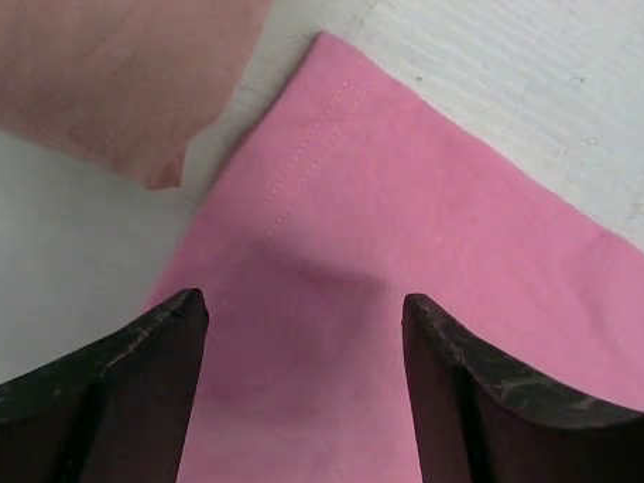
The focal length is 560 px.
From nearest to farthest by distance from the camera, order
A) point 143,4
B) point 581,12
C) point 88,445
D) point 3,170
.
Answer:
point 88,445 < point 143,4 < point 3,170 < point 581,12

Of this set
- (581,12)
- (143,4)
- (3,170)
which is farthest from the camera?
(581,12)

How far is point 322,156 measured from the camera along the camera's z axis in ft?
0.54

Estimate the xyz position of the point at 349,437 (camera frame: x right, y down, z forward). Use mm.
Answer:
(9, 61, 172)

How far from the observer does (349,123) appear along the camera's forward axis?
0.16m

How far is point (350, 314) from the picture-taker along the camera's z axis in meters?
0.17

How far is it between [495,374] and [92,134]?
0.307 feet

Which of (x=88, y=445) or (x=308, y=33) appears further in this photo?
(x=308, y=33)

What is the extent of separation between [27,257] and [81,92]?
2.48 inches

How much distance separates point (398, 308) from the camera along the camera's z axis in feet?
0.56

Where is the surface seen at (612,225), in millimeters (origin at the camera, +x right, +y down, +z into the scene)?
(96, -5, 182)

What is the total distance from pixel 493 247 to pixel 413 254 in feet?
0.09

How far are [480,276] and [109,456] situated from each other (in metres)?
0.12

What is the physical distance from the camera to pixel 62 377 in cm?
8.8

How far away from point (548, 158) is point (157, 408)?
0.14 meters

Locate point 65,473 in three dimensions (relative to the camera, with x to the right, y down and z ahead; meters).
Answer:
(-0.034, 0.031, 0.072)

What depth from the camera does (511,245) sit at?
176 millimetres

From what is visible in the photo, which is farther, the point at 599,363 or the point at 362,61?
the point at 599,363

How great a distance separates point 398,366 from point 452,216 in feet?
0.16

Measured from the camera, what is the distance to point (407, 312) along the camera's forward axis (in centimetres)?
13.9

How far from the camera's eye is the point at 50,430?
0.224 feet

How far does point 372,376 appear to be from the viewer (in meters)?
0.17
